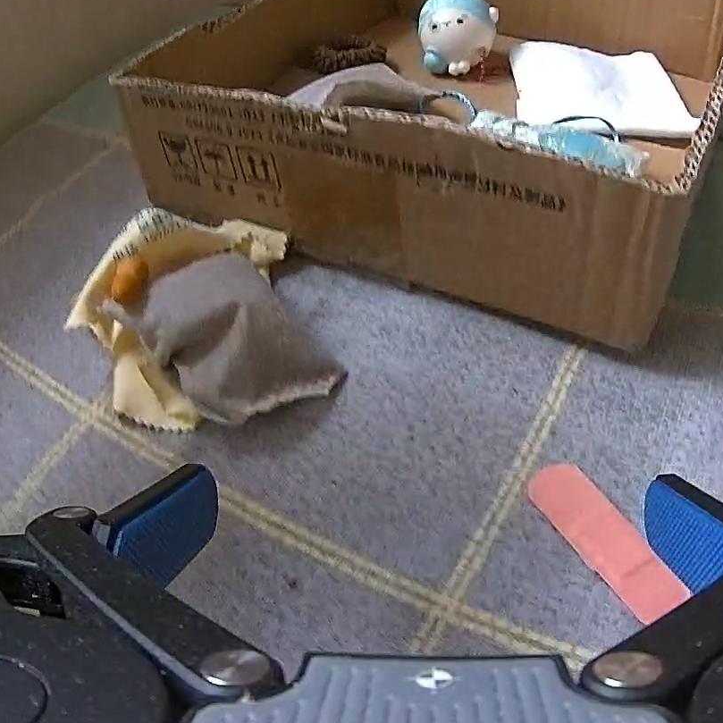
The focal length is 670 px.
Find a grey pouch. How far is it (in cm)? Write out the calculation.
Position in the image: (210, 318)
Edge pixels: (180, 383), (273, 292)
Size in the image = √((273 - 180)² + (383 - 292)²) = 130 px
True size ≈ 4.9 cm
Depth = focal length × true size / size in the image = 670 × 4.9 / 130 = 25.3 cm
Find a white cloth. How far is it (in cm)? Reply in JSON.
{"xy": [562, 80], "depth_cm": 35.3}
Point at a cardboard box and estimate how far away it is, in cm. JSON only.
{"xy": [557, 242], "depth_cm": 22.1}
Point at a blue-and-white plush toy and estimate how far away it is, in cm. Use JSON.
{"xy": [458, 20], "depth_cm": 35.6}
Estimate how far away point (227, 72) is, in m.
0.337
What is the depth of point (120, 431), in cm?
23.0
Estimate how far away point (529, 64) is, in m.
0.372
